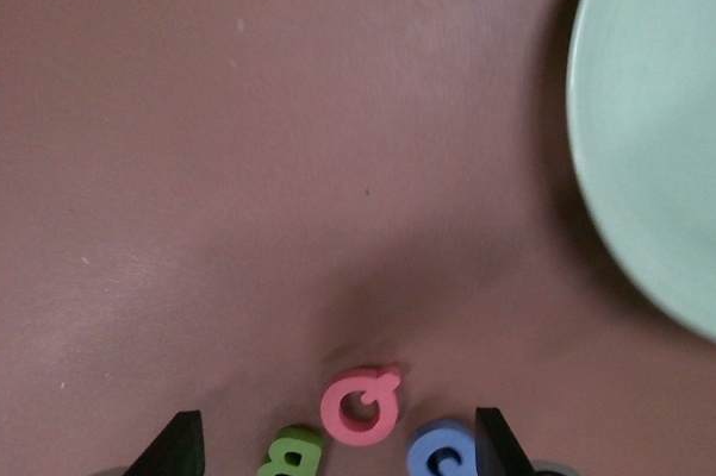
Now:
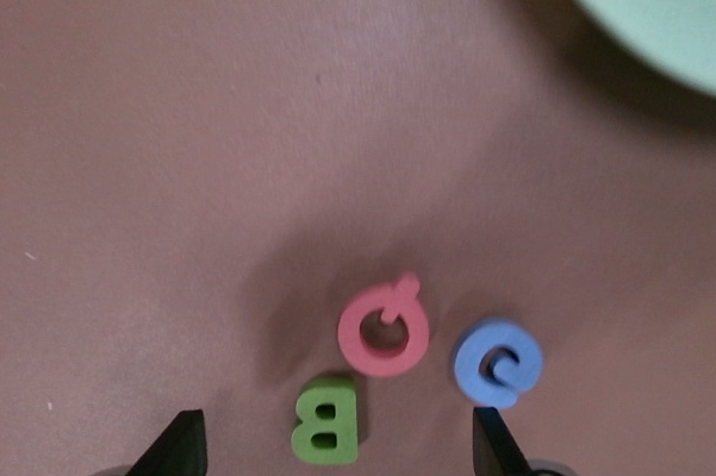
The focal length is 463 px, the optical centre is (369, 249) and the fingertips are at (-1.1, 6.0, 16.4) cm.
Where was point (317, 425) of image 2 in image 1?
[282, 467]
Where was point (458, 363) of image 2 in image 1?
[411, 451]
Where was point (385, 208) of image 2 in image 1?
[390, 310]
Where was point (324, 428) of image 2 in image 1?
[287, 471]
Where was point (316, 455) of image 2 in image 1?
out of view
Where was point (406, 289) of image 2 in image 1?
[388, 382]
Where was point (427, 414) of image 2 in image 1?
out of view
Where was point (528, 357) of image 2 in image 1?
[469, 463]
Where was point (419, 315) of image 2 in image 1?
[392, 405]
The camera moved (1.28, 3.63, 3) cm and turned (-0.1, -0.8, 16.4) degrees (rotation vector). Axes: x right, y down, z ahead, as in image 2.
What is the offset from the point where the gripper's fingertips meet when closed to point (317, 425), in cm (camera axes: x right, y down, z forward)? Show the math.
Match in image 1: (282, 467)
Lens distortion: small
With the camera's turn undone = (282, 467) rotated by (0.1, 0.8, -16.4) degrees = (353, 480)
Parallax in y = 480 - 425 = 55 px
Pixels from centre = 480 - 249 = 231 px
Depth = (focal length * move down - pixels from centre * move ahead) / parallax = (463 * 3.63 - 231 * 3) / 55 = (1680.69 - 693) / 55 = 987.69 / 55 = 18.0 cm
Right of the camera = (x - centre x) * depth / focal length = (317 - 369) * 18.0 / 463 = -2.0 cm
Down from the camera = (y - centre y) * depth / focal length = (425 - 249) * 18.0 / 463 = 6.8 cm
From the fingertips = (right, down, depth) - fingertips = (-2.0, 6.8, 18.0) - (-1.1, 6.0, 16.4) = (-0.9, 0.8, 1.6) cm
If I closed now, would that point be between the fingertips? maybe
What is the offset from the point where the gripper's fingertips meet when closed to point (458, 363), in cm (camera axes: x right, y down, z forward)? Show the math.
Match in image 1: (411, 451)
Lens distortion: small
With the camera's turn undone = (411, 451) rotated by (0.1, 0.8, -16.4) degrees = (473, 429)
Parallax in y = 429 - 363 = 66 px
Pixels from centre = 429 - 249 = 180 px
Depth = (focal length * move down - pixels from centre * move ahead) / parallax = (463 * 3.63 - 180 * 3) / 66 = (1680.69 - 540) / 66 = 1140.69 / 66 = 17.3 cm
Right of the camera = (x - centre x) * depth / focal length = (458 - 369) * 17.3 / 463 = 3.3 cm
Down from the camera = (y - centre y) * depth / focal length = (363 - 249) * 17.3 / 463 = 4.3 cm
From the fingertips = (right, down, depth) - fingertips = (3.3, 4.3, 17.3) - (-1.1, 6.0, 16.4) = (4.4, -1.7, 0.9) cm
If I closed now, would that point be between the fingertips? maybe
